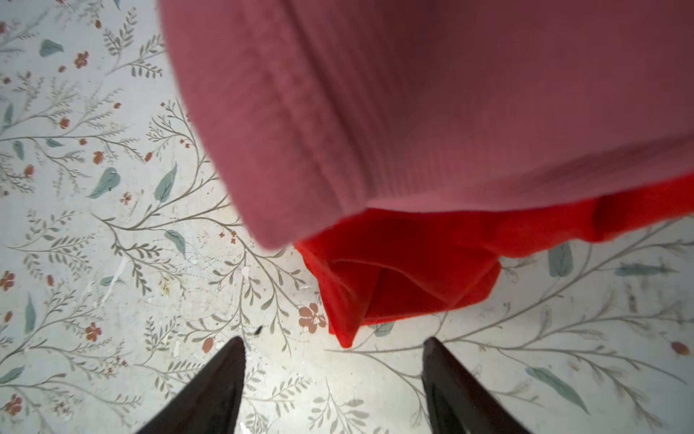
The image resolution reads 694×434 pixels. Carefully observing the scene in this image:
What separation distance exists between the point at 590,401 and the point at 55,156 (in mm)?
435

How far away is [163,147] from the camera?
205 mm

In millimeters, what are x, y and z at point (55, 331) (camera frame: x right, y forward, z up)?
(-230, 199, -93)

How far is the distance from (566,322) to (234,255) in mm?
216

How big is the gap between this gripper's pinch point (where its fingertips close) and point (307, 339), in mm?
79

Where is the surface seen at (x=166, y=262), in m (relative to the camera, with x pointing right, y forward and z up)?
(-0.132, 0.191, -0.037)

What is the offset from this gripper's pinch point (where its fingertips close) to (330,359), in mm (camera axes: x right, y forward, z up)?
(-2, 66, -41)

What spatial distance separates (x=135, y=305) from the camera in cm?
19.0

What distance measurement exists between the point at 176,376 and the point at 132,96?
0.223 metres

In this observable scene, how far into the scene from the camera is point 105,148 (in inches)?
8.50

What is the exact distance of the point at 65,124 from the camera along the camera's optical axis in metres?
0.228

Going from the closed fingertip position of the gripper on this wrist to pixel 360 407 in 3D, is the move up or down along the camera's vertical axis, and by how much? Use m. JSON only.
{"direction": "down", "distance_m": 0.065}

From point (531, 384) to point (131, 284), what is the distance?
28.3 cm

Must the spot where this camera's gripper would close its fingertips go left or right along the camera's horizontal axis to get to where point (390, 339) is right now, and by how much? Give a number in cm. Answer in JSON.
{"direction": "right", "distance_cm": 3.6}

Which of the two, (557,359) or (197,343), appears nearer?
(557,359)

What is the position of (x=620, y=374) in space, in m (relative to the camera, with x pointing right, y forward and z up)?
(0.157, 0.134, -0.084)

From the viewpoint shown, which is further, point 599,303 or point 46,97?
point 46,97

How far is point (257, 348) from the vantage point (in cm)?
17.0

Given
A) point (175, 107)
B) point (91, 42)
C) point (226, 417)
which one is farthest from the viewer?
point (91, 42)

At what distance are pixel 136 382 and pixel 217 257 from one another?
10.6 centimetres

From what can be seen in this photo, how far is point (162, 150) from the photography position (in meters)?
0.205

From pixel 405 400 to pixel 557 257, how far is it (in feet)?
0.404

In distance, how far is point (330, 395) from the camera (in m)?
0.158

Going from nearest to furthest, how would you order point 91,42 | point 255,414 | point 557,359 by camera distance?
point 557,359 < point 255,414 < point 91,42

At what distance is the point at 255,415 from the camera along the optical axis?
16.4 cm

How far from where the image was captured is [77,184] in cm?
21.6
